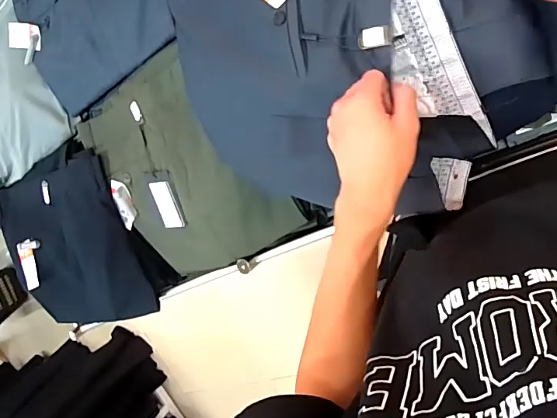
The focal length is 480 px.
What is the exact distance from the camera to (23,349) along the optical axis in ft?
8.41

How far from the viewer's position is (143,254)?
0.81 meters

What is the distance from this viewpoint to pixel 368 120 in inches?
15.73

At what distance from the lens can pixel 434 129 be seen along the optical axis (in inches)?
18.18

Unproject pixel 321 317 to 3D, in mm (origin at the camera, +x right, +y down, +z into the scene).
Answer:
(36, 95, 413)

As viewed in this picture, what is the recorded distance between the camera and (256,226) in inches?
25.85

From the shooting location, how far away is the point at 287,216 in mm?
660

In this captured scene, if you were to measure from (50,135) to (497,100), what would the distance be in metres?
0.75

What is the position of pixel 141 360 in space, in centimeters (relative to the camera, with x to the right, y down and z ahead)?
(-66.3, 65.3, 205.0)

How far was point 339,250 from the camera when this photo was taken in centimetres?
41.2

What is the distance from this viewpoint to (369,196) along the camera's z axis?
0.40 meters

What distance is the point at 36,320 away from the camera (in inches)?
98.16

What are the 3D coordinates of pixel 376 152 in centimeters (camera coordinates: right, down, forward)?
(8.1, -4.7, 39.4)
